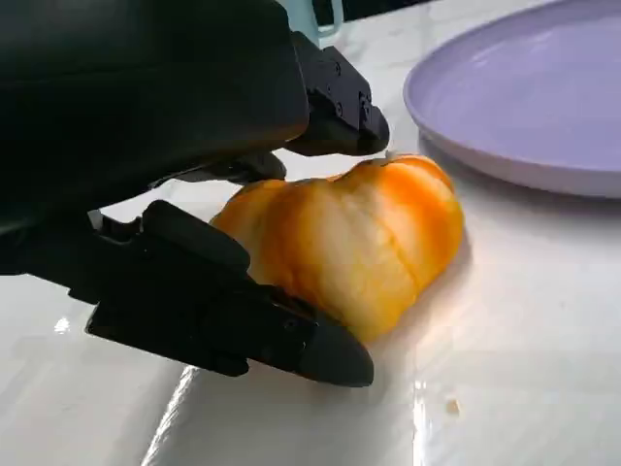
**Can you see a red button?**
No

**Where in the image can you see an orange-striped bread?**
(345, 243)

